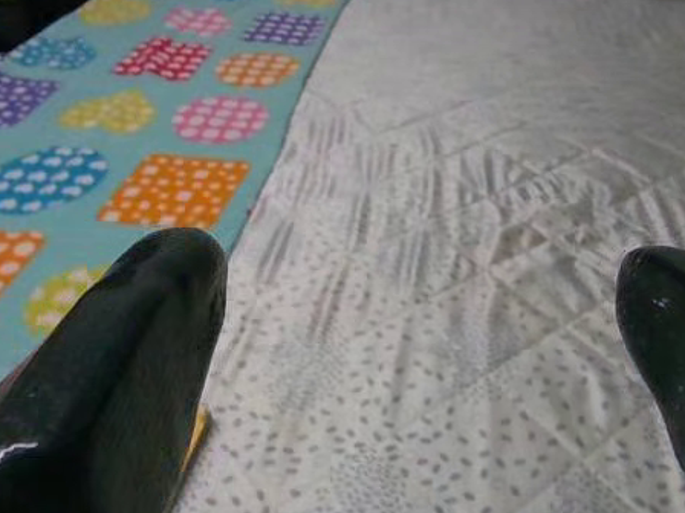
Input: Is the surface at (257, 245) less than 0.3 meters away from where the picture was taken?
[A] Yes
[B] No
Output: B
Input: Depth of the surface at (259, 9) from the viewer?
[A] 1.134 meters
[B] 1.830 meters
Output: A
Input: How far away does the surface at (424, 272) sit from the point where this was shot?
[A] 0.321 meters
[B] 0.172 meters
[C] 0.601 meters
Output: C
